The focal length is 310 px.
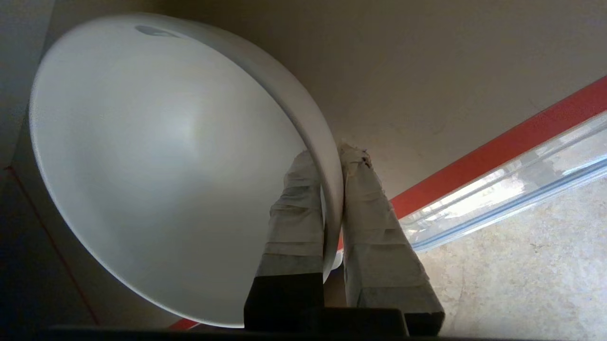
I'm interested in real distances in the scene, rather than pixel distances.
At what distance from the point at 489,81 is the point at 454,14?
26mm

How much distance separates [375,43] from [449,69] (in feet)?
0.094

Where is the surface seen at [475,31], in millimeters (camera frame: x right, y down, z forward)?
(57, -47, 101)

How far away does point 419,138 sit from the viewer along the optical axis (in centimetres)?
12.0

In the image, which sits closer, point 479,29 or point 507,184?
point 479,29

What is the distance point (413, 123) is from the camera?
11.8cm

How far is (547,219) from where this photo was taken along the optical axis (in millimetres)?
502

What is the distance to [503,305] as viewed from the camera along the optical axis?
56.7 centimetres

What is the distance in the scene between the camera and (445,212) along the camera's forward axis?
29.6 cm

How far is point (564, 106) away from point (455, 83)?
0.034 metres

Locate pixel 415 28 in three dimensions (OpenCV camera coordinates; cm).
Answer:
(3.9, -5.1, 10.8)

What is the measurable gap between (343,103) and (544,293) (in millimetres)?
615

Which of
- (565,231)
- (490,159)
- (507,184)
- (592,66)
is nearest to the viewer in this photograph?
(592,66)

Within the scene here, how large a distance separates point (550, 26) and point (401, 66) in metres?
0.045

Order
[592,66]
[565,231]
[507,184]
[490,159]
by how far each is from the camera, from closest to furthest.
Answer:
[592,66] → [490,159] → [507,184] → [565,231]

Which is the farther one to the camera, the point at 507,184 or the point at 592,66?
the point at 507,184

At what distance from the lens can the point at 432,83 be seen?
111 mm

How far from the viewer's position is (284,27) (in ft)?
0.432

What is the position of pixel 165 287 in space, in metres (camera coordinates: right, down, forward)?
(-0.072, 0.060, 0.156)

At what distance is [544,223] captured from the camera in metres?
0.505

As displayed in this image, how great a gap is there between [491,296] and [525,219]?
0.547 ft

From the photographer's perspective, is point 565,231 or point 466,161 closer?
point 466,161

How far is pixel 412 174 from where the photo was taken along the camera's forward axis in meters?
0.126
